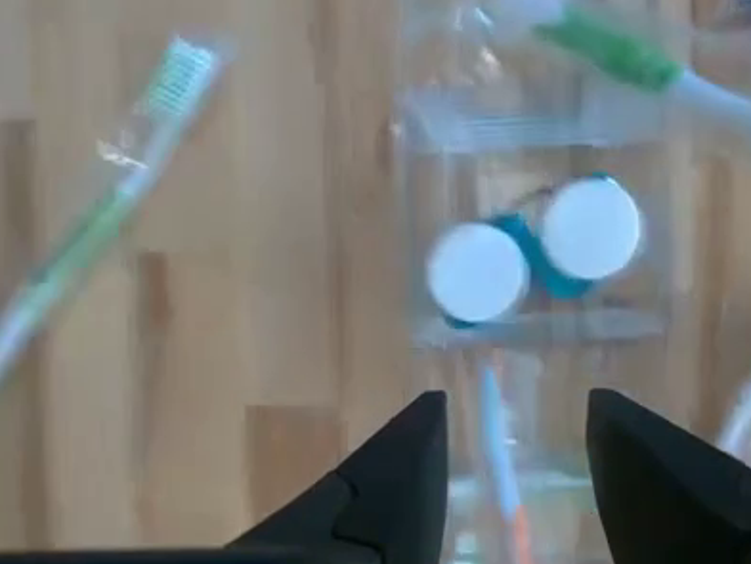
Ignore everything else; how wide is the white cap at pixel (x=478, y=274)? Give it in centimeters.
2.3 centimeters

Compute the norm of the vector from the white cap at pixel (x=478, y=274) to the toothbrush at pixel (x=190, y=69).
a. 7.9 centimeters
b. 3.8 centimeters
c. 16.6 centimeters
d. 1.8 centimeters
c. 16.6 centimeters

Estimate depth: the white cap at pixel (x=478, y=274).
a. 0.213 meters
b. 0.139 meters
b. 0.139 meters

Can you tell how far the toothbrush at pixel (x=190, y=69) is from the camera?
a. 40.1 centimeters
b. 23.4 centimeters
b. 23.4 centimeters

